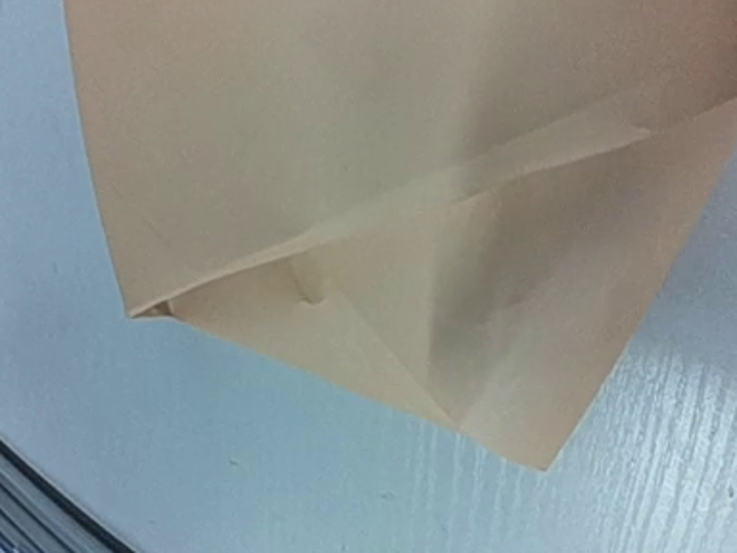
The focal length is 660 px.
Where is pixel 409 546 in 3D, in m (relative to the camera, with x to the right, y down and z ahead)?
(0.012, 0.079, 0.183)

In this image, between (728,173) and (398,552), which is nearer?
(728,173)

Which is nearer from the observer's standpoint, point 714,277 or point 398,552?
point 714,277

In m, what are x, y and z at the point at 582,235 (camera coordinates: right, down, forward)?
(0.041, -0.008, 0.123)

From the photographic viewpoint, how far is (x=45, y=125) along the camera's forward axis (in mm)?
234

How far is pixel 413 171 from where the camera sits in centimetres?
10.1

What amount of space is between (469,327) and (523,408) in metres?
0.021

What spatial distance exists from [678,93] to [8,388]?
1.154 ft

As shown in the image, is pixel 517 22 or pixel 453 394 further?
pixel 453 394

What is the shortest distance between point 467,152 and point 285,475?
0.143 metres

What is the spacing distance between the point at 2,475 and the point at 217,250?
300 millimetres

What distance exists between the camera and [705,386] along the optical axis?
0.406 feet

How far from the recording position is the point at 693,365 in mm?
124

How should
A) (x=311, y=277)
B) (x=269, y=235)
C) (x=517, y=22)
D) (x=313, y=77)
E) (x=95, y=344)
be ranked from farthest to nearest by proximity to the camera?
(x=95, y=344)
(x=311, y=277)
(x=269, y=235)
(x=313, y=77)
(x=517, y=22)

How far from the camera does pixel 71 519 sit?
0.310 m

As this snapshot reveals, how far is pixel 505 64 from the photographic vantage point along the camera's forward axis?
3.43 inches

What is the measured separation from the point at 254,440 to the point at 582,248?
13.0cm

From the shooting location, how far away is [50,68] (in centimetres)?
22.4

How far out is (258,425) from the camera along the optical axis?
205 mm

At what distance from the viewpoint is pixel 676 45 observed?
0.074 m

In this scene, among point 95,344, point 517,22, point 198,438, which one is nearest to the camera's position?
point 517,22

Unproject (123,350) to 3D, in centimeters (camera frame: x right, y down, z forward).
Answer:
(-9.3, 2.8, 23.8)

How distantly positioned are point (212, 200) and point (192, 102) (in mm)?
21
